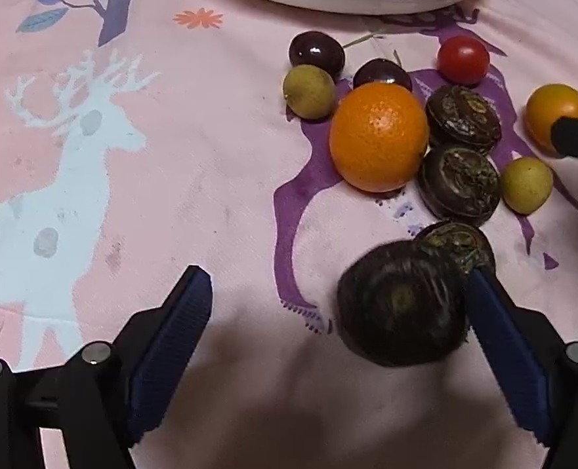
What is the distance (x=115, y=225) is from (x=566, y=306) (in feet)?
0.658

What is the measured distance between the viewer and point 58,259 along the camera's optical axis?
0.516ft

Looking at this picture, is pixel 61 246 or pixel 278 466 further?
pixel 61 246

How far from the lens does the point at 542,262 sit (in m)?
0.156

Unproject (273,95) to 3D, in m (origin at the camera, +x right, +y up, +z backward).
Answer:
(-0.009, 0.071, -0.199)

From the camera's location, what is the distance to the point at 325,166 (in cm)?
17.8

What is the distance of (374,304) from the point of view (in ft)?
0.414

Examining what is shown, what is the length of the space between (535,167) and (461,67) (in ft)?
0.263

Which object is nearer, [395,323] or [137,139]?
[395,323]

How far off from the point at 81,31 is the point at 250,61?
0.136 meters

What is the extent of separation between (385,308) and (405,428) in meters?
0.048

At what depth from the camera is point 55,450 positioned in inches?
4.71

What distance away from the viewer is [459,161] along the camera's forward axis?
6.23 inches

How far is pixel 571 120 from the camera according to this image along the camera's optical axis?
0.143m

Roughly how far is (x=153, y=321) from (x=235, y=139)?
113 millimetres

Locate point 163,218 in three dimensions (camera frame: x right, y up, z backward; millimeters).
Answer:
(-54, 6, -167)

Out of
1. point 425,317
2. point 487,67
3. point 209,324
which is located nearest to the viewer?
point 425,317

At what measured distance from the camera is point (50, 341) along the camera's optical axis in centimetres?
14.1

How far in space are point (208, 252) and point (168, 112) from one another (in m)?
0.080

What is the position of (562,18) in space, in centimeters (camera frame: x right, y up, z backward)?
(23.4, 18.0, -25.0)

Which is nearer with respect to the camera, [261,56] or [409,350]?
[409,350]

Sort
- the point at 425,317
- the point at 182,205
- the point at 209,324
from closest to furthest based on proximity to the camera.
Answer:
the point at 425,317 → the point at 209,324 → the point at 182,205

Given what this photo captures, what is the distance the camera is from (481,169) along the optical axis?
15.7 cm
